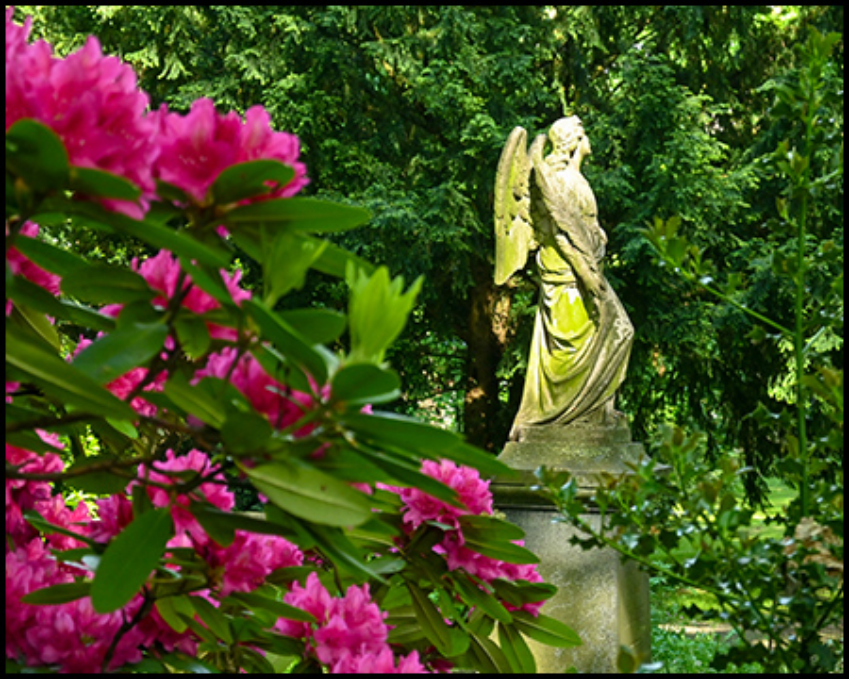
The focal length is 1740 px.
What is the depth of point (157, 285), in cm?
124.7
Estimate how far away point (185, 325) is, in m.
1.234
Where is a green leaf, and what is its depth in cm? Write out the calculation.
Location: (421, 440)
Endpoints: (342, 415), (510, 470)
Span in pixels = √((510 − 342)² + (470 − 415)²) = 177 px
True span ≈ 12.1 cm
Depth = focal length × true span ÷ span in pixels = 1740 × 12.1 ÷ 177 = 118.9 cm
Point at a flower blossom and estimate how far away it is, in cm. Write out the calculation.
Location: (85, 108)
Endpoints: (6, 31), (153, 180)
Span in pixels = √((153 − 6)² + (180 − 31)²) = 209 px
True span ≈ 14.4 cm
Depth = focal length × true span ÷ span in pixels = 1740 × 14.4 ÷ 209 = 119.9 cm
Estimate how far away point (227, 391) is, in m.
1.213
